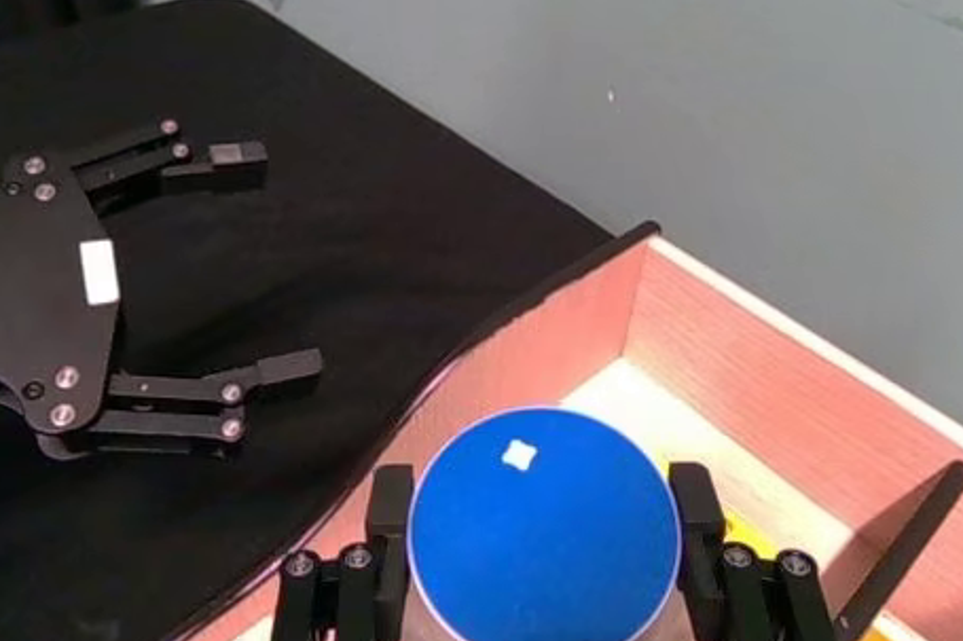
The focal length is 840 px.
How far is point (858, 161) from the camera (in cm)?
37.0
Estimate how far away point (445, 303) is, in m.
0.43
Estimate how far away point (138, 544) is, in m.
0.32
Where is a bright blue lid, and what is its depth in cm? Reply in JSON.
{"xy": [542, 519], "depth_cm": 14.5}
